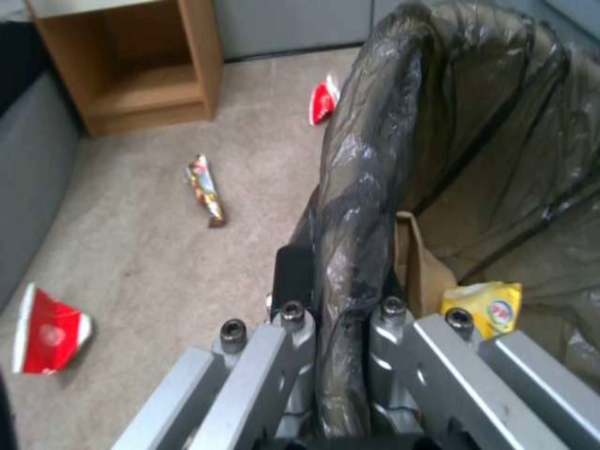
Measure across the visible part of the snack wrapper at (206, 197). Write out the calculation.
Actual size ≈ 17.6 cm
Endpoints: (194, 159), (216, 227)
Size in the image = √((216 − 194)² + (227 − 159)²) = 71 px
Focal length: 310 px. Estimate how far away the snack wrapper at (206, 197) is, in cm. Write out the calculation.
Depth = focal length × actual size / size in the image = 310 × 17.6 / 71 = 76.8 cm
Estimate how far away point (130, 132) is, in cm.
97.6
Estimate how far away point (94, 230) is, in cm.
75.6
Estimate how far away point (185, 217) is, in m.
0.752
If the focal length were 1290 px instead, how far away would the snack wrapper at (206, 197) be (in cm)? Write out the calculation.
Depth = focal length × actual size / size in the image = 1290 × 17.6 / 71 = 319.8 cm
